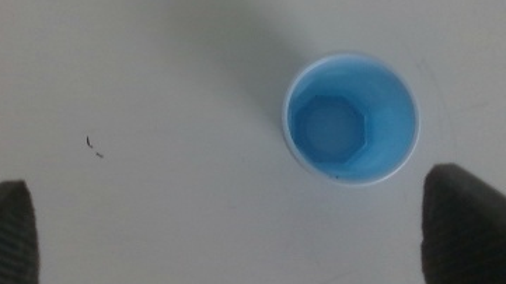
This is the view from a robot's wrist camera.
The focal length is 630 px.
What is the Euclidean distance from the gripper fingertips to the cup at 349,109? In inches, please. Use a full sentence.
The cup at 349,109 lies roughly 11.7 in from the fingertips.

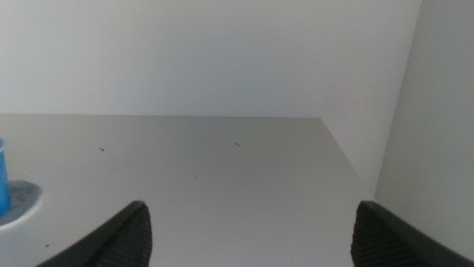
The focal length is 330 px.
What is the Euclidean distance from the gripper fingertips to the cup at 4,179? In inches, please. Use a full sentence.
The cup at 4,179 lies roughly 14.5 in from the fingertips.

